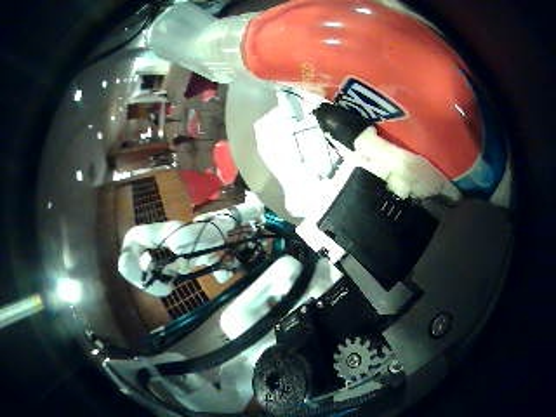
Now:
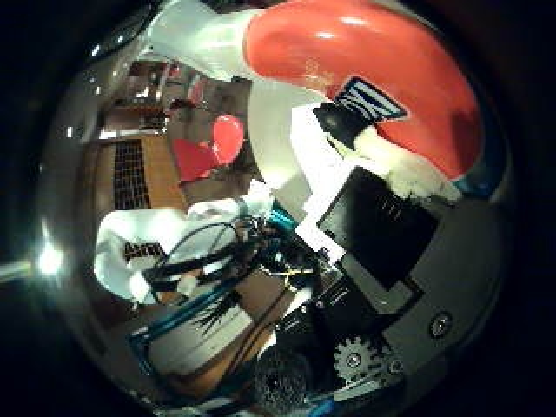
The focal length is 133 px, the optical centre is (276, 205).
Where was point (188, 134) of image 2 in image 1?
[196, 163]
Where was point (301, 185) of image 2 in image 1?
[275, 184]
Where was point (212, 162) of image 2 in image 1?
[218, 185]
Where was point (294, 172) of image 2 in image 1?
[268, 176]
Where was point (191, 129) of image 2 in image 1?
[198, 158]
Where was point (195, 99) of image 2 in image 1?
[194, 132]
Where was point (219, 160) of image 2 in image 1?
[224, 182]
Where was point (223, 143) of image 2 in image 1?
[224, 166]
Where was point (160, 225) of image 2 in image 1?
[167, 230]
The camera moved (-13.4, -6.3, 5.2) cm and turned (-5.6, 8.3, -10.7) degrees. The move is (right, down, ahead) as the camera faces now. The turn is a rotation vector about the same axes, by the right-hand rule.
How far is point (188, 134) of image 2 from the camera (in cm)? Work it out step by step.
Same point in image 1: (196, 163)
Lens distortion: too large to triangulate
Estimated depth ≈ 219.5 cm
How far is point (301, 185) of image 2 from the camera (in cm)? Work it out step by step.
Same point in image 1: (275, 184)
Lens distortion: small
Corrected for the turn = (275, 184) rotated by (5.6, -8.3, 10.7) degrees = (261, 169)
Parallax in x = 261 - 301 = -40 px
Pixels from centre = 261 - 276 = -15 px
Depth = (focal length × move right - pixels from centre × move ahead) / parallax = (133 × (-13.4) - (-15) × 5.2) / (-40) = (-1782.2 - (-78)) / (-40) = -1704.2 / (-40) = 42.6 cm
